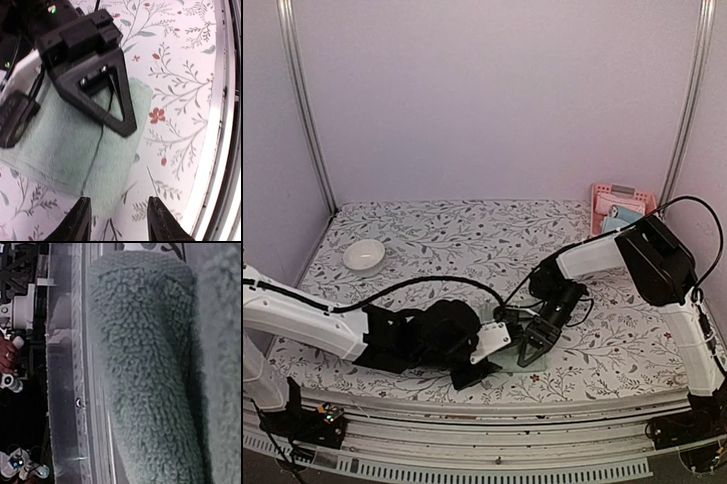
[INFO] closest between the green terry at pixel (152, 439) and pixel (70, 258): the green terry at pixel (152, 439)
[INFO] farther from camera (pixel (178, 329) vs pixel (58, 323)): pixel (58, 323)
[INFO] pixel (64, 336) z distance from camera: 16.5 in
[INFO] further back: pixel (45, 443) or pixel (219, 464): pixel (45, 443)
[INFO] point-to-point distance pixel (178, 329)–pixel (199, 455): 1.2 in
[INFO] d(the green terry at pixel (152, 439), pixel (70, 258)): 13.5 in
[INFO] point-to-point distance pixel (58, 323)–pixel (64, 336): 2.6 in
